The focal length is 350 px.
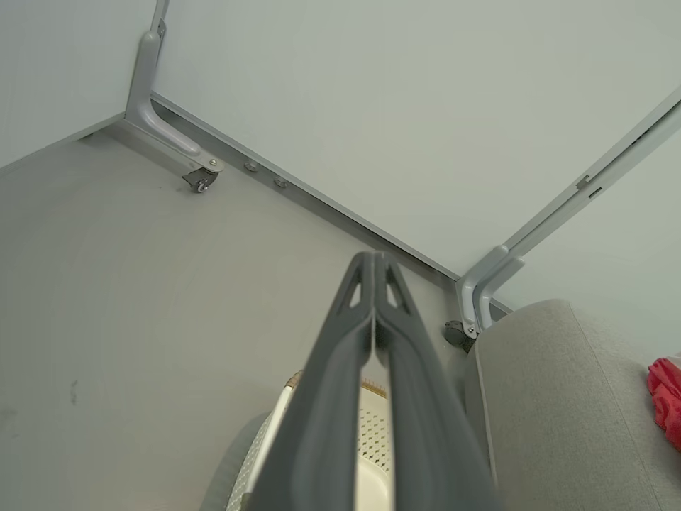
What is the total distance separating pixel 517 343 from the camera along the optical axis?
65.1cm

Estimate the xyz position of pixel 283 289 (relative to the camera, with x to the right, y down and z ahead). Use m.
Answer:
(-0.118, 0.070, 0.736)

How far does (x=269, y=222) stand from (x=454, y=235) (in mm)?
486

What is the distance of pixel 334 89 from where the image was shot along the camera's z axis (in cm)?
73.9

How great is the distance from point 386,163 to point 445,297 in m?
0.449

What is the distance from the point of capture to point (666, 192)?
2.494ft

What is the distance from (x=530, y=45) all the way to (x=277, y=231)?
66.1 cm

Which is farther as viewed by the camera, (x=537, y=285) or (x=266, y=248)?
(x=537, y=285)

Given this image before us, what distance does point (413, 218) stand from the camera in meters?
0.907

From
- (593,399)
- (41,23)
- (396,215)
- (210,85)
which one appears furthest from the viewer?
(396,215)

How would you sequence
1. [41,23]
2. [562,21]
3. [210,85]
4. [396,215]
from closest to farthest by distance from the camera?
[41,23] < [562,21] < [210,85] < [396,215]

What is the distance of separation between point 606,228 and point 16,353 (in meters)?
1.178

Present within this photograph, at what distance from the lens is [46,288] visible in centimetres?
51.1

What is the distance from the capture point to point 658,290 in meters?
0.924

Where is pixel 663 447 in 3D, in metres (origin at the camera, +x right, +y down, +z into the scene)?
(0.425, 0.255, 0.418)

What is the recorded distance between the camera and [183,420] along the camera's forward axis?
493 mm

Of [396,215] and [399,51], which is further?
[396,215]

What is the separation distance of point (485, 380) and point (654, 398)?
270 millimetres

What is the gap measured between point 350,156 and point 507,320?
51.3 centimetres

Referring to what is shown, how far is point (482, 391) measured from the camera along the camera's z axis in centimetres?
66.5

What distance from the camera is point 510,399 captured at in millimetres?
590

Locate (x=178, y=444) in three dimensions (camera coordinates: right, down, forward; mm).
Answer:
(-214, 251, 472)

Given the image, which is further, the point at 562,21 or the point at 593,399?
the point at 562,21
